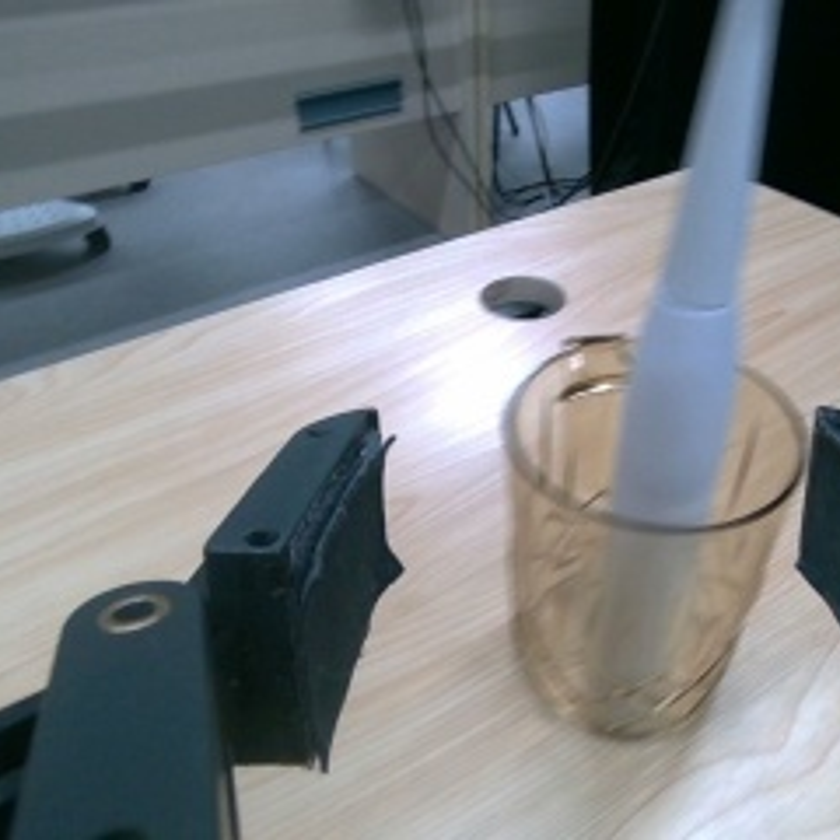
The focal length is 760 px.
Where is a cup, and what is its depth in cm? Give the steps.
Position in the image: (624, 635)
Opposite edges: (516, 511), (764, 573)
Size in the image = √((764 − 516)² + (573 − 511)²) = 256 px
Physical size ≈ 6.5 cm
Depth = focal length × physical size / size in the image = 760 × 6.5 / 256 = 19.3 cm
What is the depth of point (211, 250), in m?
1.660
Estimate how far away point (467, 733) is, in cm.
23.6
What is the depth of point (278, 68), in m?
1.258
